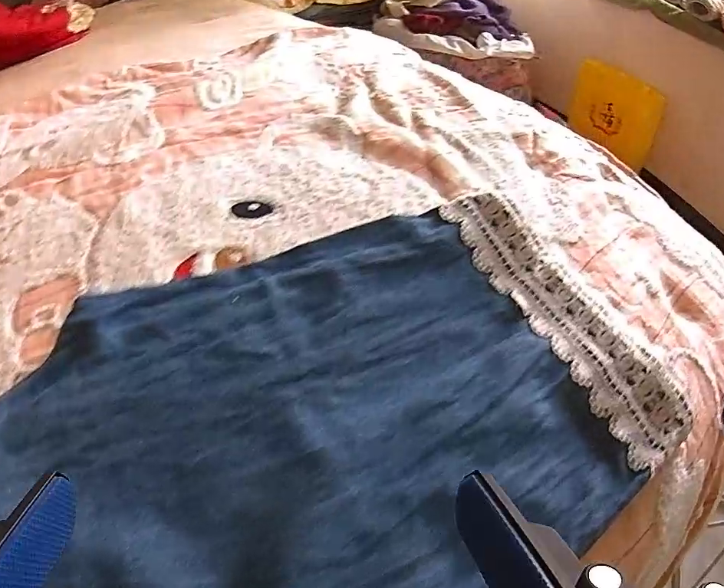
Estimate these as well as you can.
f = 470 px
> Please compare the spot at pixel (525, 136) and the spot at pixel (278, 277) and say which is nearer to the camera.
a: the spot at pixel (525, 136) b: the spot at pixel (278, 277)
b: the spot at pixel (278, 277)
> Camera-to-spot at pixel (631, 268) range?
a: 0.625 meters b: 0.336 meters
b: 0.336 meters
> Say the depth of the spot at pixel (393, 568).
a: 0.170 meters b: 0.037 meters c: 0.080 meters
a: 0.170 meters
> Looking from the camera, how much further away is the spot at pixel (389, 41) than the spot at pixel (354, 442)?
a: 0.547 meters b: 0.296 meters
a: 0.547 meters
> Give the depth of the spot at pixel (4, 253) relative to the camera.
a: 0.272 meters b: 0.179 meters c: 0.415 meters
a: 0.272 meters
